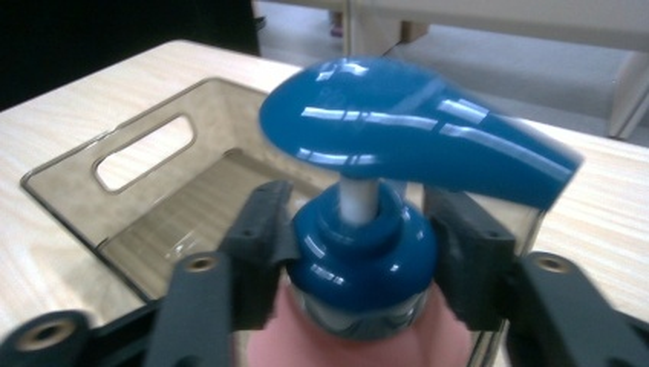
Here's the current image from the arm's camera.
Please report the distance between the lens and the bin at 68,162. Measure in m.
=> About 0.216m.
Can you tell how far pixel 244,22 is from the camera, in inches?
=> Somewhere near 50.7in.
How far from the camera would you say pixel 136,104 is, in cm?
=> It's about 41.8cm away.
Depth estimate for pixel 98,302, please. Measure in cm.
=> 22.2cm.
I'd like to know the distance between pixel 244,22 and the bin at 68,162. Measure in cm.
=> approx 124.2cm
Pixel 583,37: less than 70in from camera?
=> Yep.
